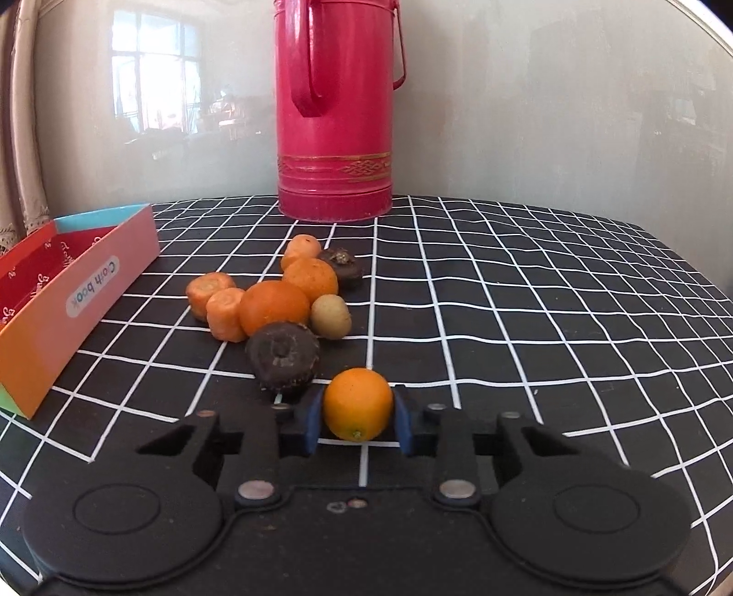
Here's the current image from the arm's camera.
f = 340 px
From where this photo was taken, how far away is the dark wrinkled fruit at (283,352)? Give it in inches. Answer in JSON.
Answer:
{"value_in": 6.4}
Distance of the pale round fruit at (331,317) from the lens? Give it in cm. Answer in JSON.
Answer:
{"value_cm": 19.5}
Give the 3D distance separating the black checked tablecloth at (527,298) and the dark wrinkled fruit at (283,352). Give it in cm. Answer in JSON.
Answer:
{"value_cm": 19.5}
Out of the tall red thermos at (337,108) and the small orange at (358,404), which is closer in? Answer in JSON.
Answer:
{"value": "small orange"}
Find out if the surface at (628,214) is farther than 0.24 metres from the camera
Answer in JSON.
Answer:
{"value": true}
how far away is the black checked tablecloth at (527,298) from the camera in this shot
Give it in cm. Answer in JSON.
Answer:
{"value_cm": 25.0}
